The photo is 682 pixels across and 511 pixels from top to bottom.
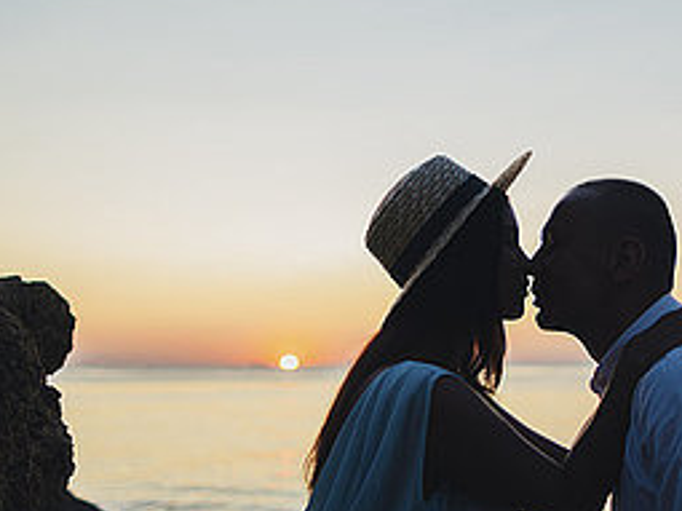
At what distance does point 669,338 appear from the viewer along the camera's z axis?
2722 millimetres

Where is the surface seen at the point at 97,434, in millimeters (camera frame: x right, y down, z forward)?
(-10219, 7688, 40931)

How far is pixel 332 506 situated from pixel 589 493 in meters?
0.79

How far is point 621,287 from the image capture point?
308cm

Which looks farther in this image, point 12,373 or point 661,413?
point 12,373

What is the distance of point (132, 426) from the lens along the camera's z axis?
4580cm

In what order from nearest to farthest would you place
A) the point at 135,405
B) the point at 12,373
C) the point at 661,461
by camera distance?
the point at 661,461 < the point at 12,373 < the point at 135,405

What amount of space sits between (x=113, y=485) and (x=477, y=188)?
2356 centimetres

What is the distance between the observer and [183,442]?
36.4 m

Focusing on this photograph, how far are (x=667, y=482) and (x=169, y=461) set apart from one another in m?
28.9

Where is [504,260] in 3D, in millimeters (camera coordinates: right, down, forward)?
(576, 20, 3257)

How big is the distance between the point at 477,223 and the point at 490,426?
0.81 meters

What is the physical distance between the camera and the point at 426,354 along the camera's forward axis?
3.14 m

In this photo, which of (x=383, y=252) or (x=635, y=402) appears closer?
(x=635, y=402)

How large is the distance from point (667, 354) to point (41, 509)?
2236mm

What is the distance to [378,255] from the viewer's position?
341 centimetres

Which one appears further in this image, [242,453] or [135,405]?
[135,405]

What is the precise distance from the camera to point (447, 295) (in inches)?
126

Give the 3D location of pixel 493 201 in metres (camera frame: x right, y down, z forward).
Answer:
(0.54, -0.19, 3.27)

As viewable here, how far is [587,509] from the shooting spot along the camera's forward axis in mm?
2713

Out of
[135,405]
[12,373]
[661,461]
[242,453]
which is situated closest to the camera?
[661,461]

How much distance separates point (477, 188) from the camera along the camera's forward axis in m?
3.28

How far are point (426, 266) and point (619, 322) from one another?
69 cm
